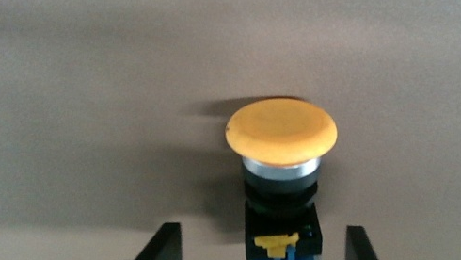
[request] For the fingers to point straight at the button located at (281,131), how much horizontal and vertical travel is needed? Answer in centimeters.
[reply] Right: 0.9 centimeters, up: 6.1 centimeters.
